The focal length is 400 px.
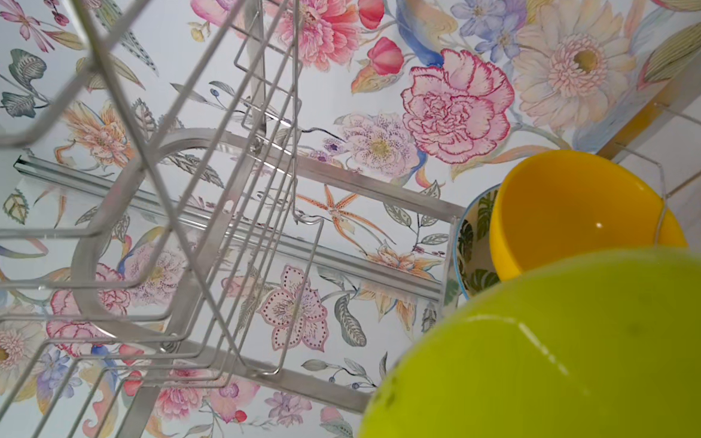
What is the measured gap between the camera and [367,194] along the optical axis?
1.118 feet

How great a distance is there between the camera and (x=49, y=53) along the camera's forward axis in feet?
1.910

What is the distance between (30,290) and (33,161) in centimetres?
26.3

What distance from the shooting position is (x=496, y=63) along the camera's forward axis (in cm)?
40.9

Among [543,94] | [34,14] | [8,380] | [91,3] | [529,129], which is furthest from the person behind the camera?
[8,380]

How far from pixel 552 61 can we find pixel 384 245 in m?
0.458

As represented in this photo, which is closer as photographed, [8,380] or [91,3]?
[91,3]

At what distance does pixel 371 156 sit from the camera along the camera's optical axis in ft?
1.910

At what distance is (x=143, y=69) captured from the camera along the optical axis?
0.559 metres

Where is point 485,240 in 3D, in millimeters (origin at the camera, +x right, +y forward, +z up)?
(92, 273, -14)

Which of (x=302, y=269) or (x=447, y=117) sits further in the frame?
(x=302, y=269)

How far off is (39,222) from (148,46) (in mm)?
535

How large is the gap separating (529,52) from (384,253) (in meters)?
0.483

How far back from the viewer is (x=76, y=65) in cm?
59.0

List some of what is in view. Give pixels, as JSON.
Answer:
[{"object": "lime green bowl", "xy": [633, 428]}, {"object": "orange-yellow bowl", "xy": [572, 208]}]

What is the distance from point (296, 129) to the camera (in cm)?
55.6

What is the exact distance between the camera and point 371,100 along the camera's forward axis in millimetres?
496

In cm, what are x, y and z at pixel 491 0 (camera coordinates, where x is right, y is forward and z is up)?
(12.4, 36.2, 18.0)
